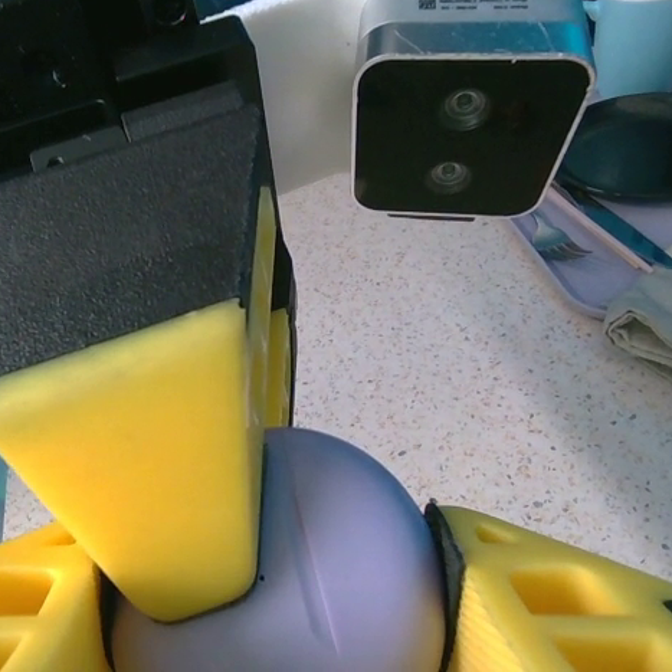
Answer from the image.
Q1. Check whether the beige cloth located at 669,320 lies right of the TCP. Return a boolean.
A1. True

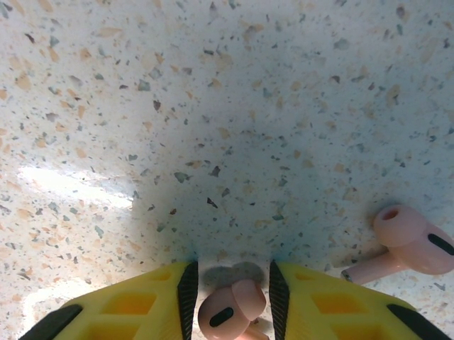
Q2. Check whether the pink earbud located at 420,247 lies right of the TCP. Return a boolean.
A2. True

